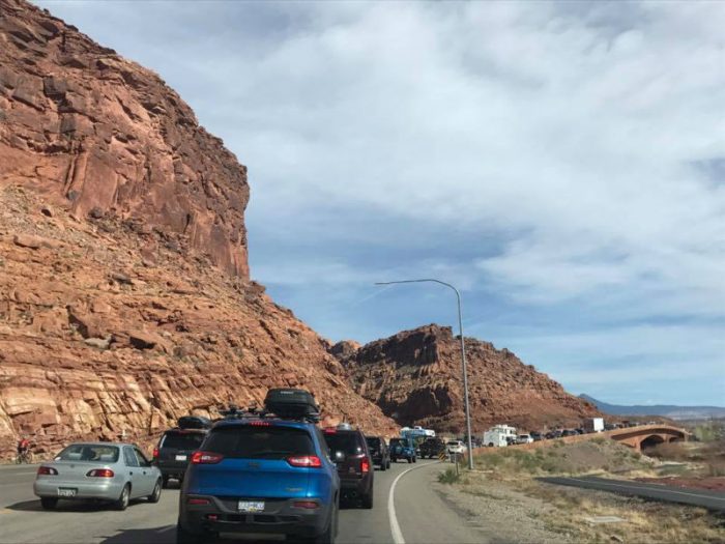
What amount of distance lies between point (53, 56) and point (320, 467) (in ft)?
251

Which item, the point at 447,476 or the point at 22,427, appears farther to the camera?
the point at 22,427

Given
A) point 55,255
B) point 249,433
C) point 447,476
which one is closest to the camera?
point 249,433

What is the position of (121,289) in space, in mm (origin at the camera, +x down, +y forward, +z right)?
(1403, 52719, -19182)

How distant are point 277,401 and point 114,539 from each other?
16.3 metres

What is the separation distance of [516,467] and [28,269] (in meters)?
38.6

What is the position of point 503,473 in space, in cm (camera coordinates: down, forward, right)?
(1249, 4112, 879)

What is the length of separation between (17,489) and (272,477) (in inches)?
501

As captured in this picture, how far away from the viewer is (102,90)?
72.6m

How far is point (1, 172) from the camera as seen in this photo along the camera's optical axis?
59.4 m

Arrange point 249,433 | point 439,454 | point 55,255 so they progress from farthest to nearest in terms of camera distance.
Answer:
point 439,454 → point 55,255 → point 249,433

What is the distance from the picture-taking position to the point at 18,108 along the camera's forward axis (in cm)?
6500

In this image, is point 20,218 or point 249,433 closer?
point 249,433

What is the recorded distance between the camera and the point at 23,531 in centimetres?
1055

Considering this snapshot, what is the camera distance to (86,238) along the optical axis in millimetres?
58281

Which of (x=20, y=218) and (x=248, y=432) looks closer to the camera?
(x=248, y=432)

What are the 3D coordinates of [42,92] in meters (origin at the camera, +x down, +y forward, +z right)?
(-18.33, 67.69, -32.68)

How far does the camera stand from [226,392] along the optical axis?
49.3 meters

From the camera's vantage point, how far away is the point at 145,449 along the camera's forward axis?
3888 cm

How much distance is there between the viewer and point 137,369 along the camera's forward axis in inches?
1698

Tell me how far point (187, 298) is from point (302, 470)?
50723mm

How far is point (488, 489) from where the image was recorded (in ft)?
82.6

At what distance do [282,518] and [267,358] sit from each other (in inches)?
1978
